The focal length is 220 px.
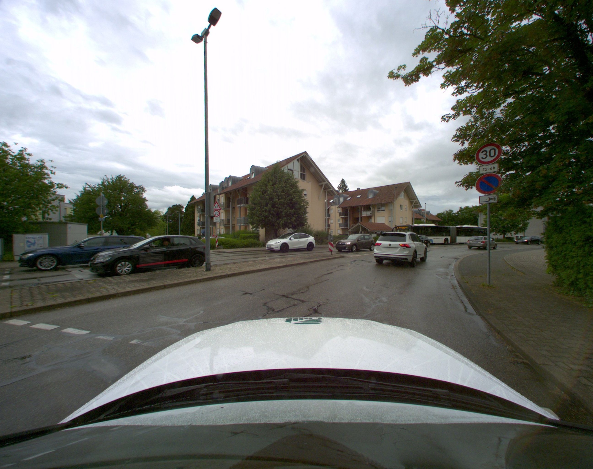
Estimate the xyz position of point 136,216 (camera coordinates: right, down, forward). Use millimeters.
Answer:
(-27504, -2831, 37156)

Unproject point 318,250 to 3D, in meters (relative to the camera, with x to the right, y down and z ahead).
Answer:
(1.65, 1.55, 20.30)

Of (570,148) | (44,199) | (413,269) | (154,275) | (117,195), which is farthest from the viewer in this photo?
(117,195)

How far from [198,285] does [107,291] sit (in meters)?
1.96

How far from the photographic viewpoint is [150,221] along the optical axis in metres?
35.9

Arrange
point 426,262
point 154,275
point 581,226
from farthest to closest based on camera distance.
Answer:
point 426,262 → point 154,275 → point 581,226

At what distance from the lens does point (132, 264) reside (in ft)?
26.2

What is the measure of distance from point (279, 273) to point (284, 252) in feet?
31.8

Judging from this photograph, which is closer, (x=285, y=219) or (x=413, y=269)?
(x=413, y=269)

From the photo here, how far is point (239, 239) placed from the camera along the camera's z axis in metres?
23.9

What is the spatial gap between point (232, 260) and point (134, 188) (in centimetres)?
3259

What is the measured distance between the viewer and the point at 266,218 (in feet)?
75.3

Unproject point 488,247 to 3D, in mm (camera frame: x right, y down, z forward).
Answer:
(20083, 1504, 23695)

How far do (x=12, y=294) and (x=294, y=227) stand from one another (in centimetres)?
2213

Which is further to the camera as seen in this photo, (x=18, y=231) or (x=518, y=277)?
(x=18, y=231)

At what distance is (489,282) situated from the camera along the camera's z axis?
22.8 feet

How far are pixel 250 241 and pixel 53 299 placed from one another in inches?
689

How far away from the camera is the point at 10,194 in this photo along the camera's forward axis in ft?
42.1

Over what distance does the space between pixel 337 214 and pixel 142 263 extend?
174 feet

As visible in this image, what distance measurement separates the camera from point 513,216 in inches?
302

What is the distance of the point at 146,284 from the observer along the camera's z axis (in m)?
5.82

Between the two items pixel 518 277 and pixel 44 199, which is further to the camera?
pixel 44 199

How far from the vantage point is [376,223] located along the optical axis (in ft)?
136
